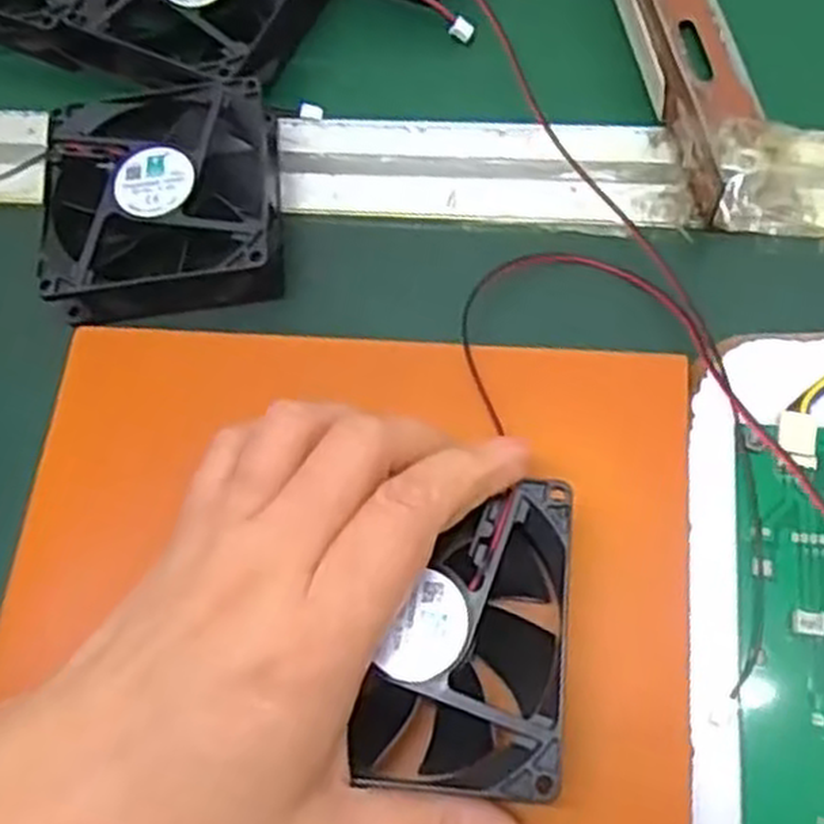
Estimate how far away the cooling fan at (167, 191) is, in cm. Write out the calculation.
Edge pixels: (42, 202), (279, 202)
True size ~ 8.5 cm
Size in pixels = 279 - 42 = 237 px
Focal length ~ 950 px
Distance = focal length * true size / size in pixels = 950 * 8.5 / 237 = 34.1 cm
